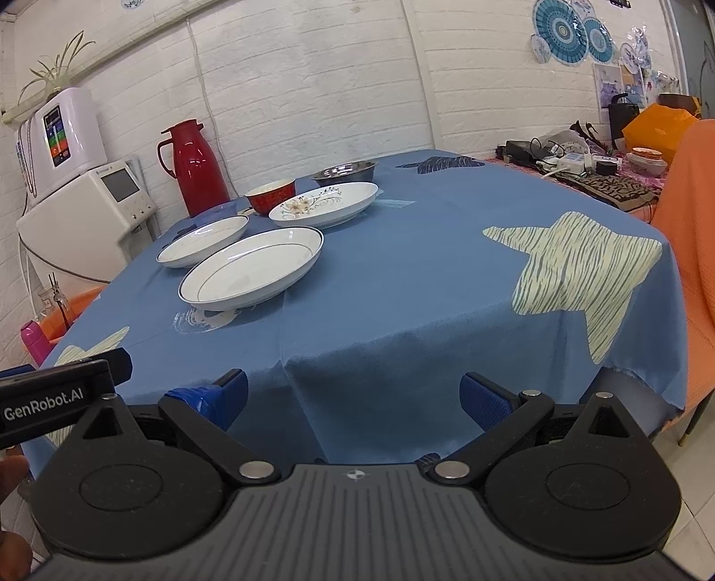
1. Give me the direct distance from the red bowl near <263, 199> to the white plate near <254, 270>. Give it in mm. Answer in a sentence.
Taking depth into account, the red bowl near <263, 199> and the white plate near <254, 270> are 265 millimeters apart.
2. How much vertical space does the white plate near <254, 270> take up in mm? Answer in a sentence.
The white plate near <254, 270> stands 31 millimeters high.
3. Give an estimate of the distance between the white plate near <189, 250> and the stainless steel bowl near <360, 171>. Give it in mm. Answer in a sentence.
The stainless steel bowl near <360, 171> lies at a distance from the white plate near <189, 250> of about 357 millimeters.
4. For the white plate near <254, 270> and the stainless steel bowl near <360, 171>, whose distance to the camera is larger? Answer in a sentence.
In terms of distance to the camera, between the white plate near <254, 270> and the stainless steel bowl near <360, 171> the larger belongs to the stainless steel bowl.
